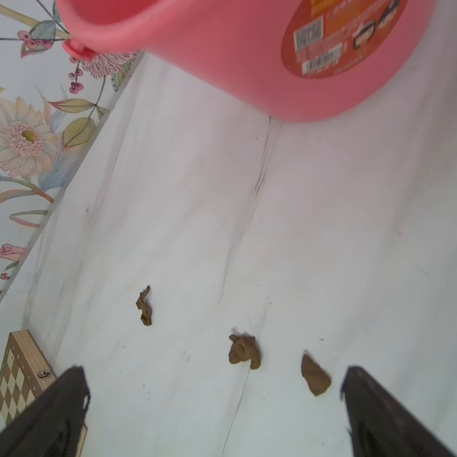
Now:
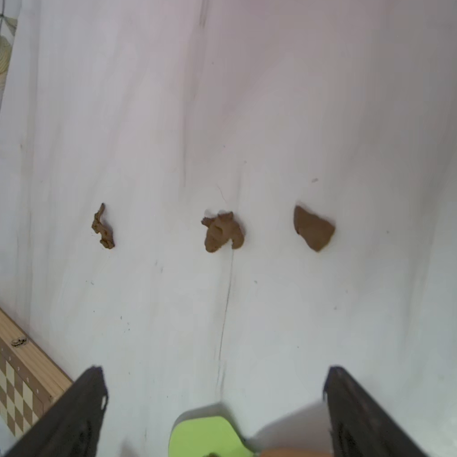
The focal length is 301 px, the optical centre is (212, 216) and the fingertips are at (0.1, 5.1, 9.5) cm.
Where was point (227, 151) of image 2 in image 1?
[259, 290]
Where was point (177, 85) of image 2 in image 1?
[229, 225]
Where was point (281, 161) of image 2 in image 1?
[299, 315]
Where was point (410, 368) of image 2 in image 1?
out of view
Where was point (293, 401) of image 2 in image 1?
out of view
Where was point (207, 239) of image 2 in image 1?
[231, 352]
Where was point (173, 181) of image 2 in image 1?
[212, 294]
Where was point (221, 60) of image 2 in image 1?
[267, 222]
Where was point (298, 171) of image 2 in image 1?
[310, 328]
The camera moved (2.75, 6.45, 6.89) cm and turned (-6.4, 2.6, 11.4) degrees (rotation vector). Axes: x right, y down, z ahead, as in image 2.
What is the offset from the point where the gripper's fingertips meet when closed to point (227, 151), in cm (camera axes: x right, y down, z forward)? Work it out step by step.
In image 1: (259, 290)
Lens distortion: small, but non-square pixels can throw off triangulation
Depth by eye ~ 20.6 cm
Right of the camera ~ 1.1 cm
Down from the camera ~ -4.1 cm
Offset = (right, down, depth) - fingertips = (1.1, -4.1, 20.6) - (0.1, 5.1, 9.5) = (1.0, -9.2, 11.1) cm
Between the fingers? no
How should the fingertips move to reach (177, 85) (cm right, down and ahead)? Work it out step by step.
In image 1: (229, 225)
Lens distortion: small, but non-square pixels can throw off triangulation
Depth by eye ~ 22.7 cm
Right of the camera ~ -2.6 cm
Down from the camera ~ -9.1 cm
Offset = (right, down, depth) - fingertips = (-2.6, -9.1, 22.7) - (0.1, 5.1, 9.5) = (-2.7, -14.2, 13.2) cm
Between the fingers? no
